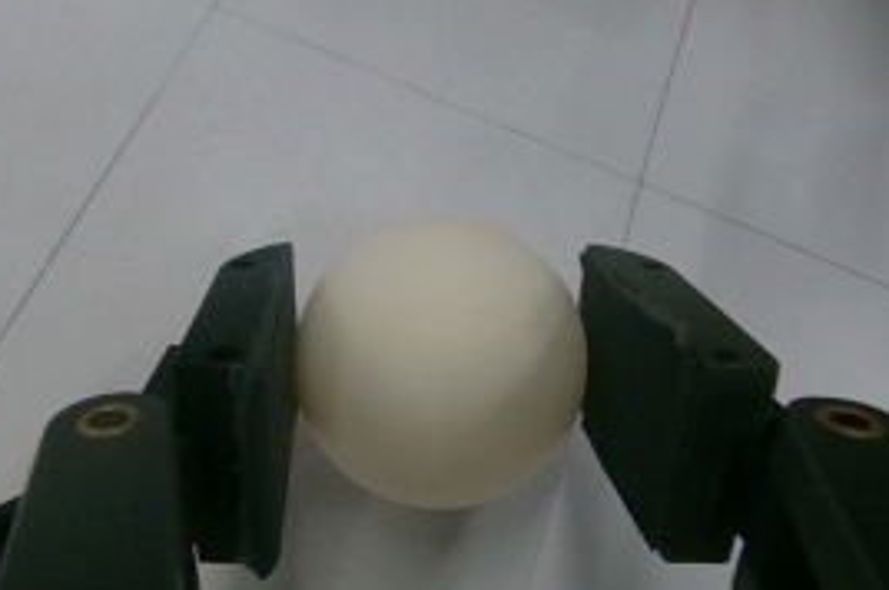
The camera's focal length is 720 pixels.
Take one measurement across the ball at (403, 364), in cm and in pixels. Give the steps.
Actual size ≈ 3.5 cm
Opposite edges: (300, 364), (585, 364)
Size in pixels = 585 - 300 = 285 px
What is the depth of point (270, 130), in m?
0.136
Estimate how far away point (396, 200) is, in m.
0.134
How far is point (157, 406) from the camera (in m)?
0.073
